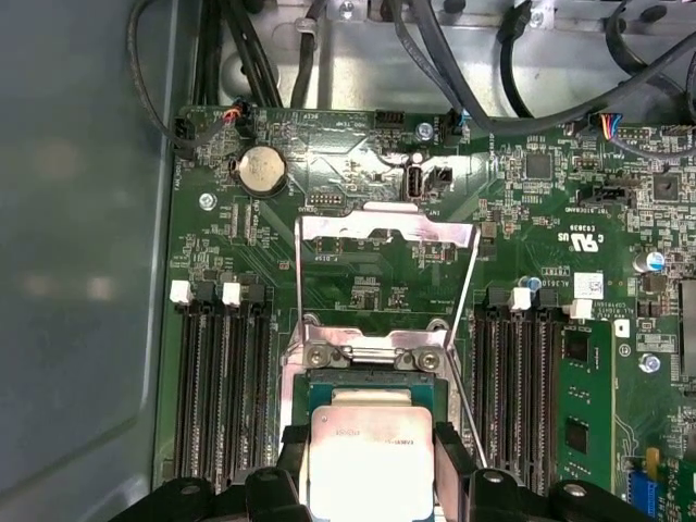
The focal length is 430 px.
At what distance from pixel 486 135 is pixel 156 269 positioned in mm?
155

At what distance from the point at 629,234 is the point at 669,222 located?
1.9 centimetres

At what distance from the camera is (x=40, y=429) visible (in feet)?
0.38

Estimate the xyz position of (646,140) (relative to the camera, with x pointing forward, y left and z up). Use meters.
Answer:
(0.194, -0.137, 0.057)

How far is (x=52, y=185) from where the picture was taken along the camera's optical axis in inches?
4.57

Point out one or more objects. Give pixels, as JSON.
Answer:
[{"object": "thin locking lever", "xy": [463, 294]}, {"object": "cpu cover", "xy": [387, 230]}]

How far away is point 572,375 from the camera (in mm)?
170

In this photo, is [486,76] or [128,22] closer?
[128,22]

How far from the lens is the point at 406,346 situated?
0.18 meters

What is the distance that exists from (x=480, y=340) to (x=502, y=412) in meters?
0.03

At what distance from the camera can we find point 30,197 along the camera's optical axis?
108mm

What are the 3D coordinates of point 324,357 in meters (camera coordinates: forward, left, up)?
(0.169, 0.008, -0.036)

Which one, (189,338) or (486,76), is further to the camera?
(486,76)

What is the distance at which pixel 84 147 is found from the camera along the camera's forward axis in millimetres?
130

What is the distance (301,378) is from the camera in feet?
0.59

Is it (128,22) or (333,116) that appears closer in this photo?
(128,22)

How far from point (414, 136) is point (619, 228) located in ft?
0.33

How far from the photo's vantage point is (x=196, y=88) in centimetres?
20.5
